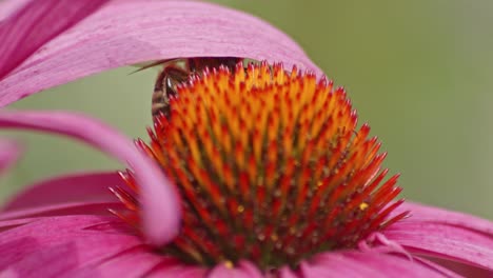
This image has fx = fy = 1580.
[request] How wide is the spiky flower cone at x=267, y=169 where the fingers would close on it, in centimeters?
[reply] The width of the spiky flower cone at x=267, y=169 is 3.0 centimeters.
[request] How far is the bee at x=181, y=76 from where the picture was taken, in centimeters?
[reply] The bee at x=181, y=76 sits 19.9 centimeters from the camera.
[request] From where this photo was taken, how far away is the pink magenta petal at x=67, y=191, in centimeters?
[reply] The pink magenta petal at x=67, y=191 appears at a camera distance of 21.5 centimeters.
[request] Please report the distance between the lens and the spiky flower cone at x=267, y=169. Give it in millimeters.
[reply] The depth of the spiky flower cone at x=267, y=169 is 178 millimeters.
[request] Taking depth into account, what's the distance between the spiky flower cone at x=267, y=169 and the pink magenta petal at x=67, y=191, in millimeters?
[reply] The actual distance between the spiky flower cone at x=267, y=169 and the pink magenta petal at x=67, y=191 is close to 46 millimeters.
